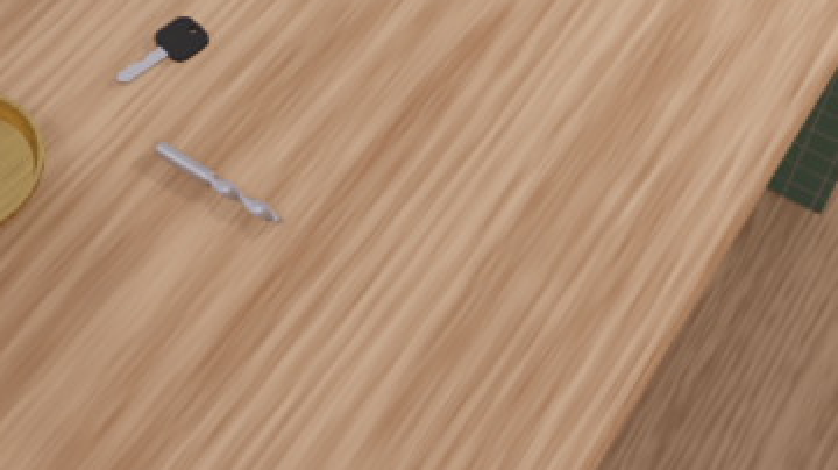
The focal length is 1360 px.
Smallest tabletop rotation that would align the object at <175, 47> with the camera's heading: 44°
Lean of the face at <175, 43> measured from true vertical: 90°
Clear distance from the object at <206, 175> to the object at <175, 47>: 1.5 inches
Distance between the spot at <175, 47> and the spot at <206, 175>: 2.9 inches
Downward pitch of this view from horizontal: 60°
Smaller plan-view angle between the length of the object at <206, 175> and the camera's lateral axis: 34°
